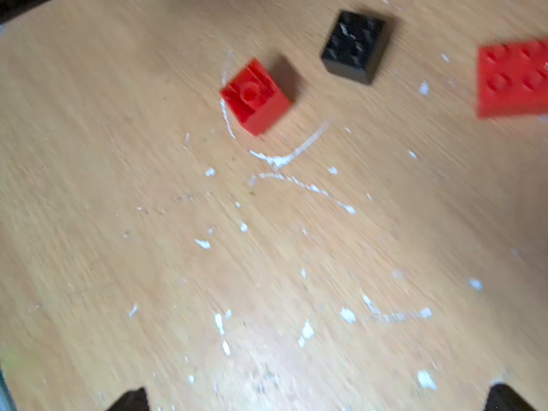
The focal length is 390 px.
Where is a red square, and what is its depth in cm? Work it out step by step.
Position in the image: (251, 93)
Opposite edges: (234, 77), (275, 120)
Apparent span = sqrt((275 - 234)**2 + (120 - 77)**2) = 59 px
Actual span ~ 3.7 cm
Depth = focal length * actual span / apparent span = 390 * 3.7 / 59 = 24.5 cm
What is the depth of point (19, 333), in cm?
29.7
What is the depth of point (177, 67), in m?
0.296
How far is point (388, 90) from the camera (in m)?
0.236
